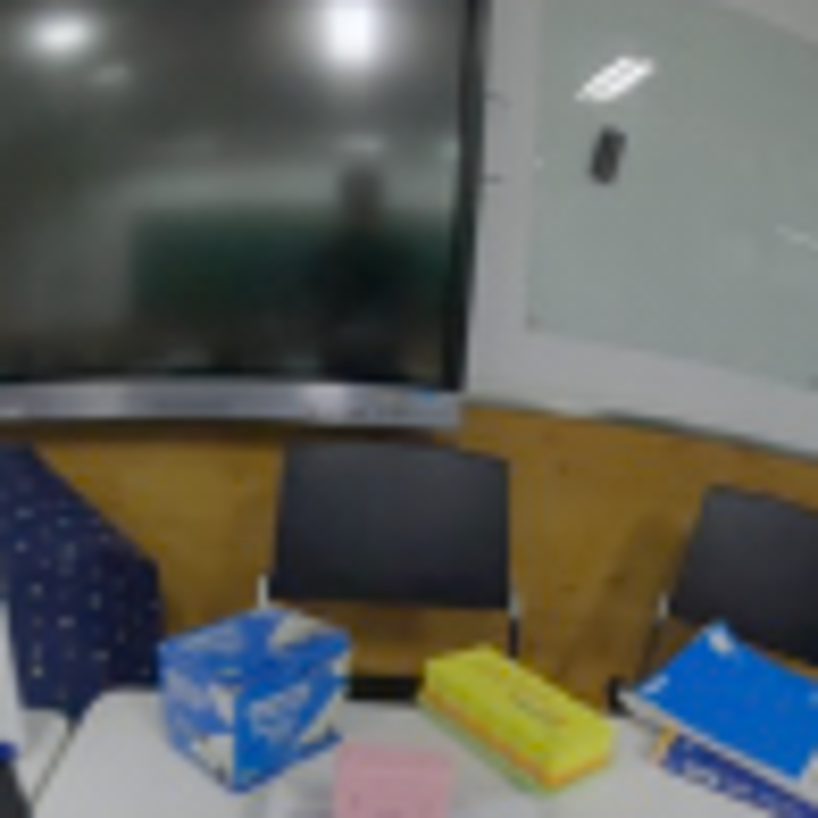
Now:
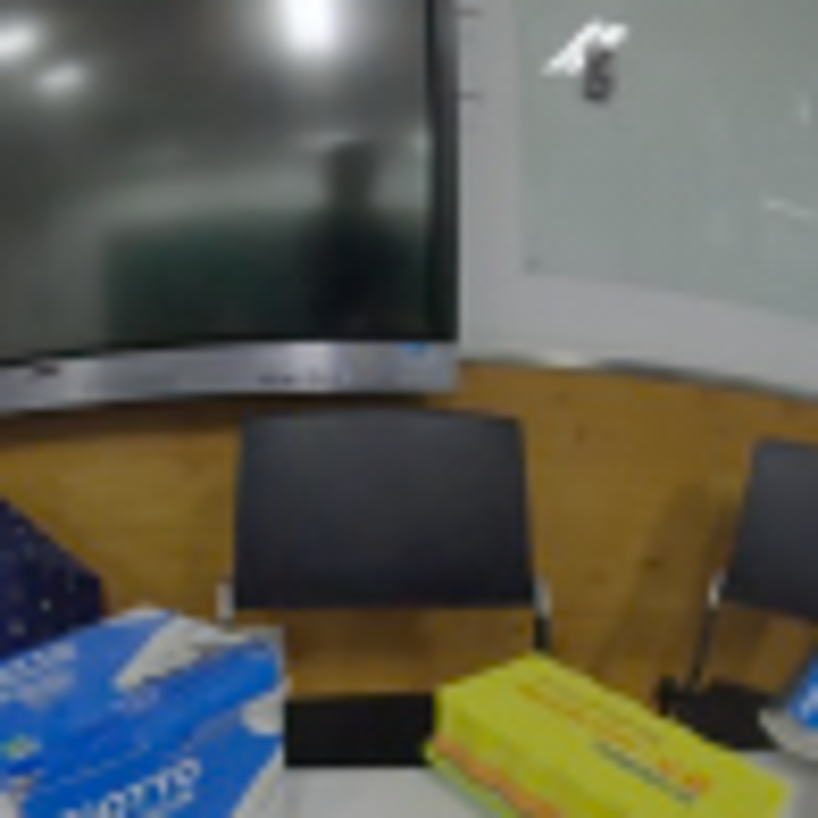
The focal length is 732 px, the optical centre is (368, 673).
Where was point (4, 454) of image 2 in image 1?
[72, 451]
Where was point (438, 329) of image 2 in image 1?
[449, 378]
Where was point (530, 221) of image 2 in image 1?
[534, 286]
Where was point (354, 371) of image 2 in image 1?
[374, 408]
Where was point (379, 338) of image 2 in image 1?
[397, 381]
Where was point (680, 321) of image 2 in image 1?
[656, 377]
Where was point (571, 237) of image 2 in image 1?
[568, 302]
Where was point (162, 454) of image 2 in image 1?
[212, 462]
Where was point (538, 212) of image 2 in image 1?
[542, 279]
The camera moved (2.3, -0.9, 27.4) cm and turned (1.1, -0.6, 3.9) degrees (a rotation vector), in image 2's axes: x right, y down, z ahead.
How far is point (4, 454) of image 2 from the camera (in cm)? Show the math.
Same point in image 1: (72, 451)
Lens distortion: too large to triangulate
Estimated depth ≈ 120.8 cm
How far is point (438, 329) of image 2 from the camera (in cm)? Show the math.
Same point in image 1: (449, 378)
Lens distortion: too large to triangulate
Estimated depth ≈ 106.6 cm
